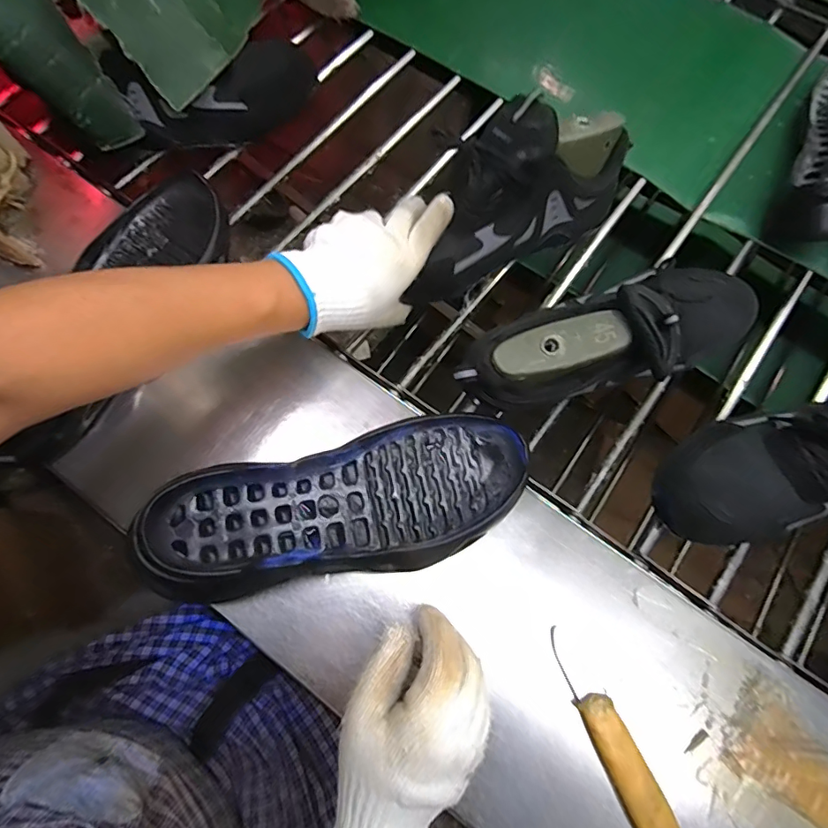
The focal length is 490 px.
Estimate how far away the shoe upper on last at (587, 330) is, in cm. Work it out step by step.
Edges: (467, 391), (754, 290)
Real span ≈ 26.6 cm
Span in the image = √((754 − 467)² + (391 − 290)²) = 304 px
Depth = focal length × real span / span in the image = 490 × 26.6 / 304 = 42.9 cm
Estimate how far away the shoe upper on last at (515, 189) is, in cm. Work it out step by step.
Edges: (517, 95), (462, 294)
Real span ≈ 20.3 cm
Span in the image = √((517 − 462)² + (294 − 95)²) = 206 px
Depth = focal length × real span / span in the image = 490 × 20.3 / 206 = 48.3 cm
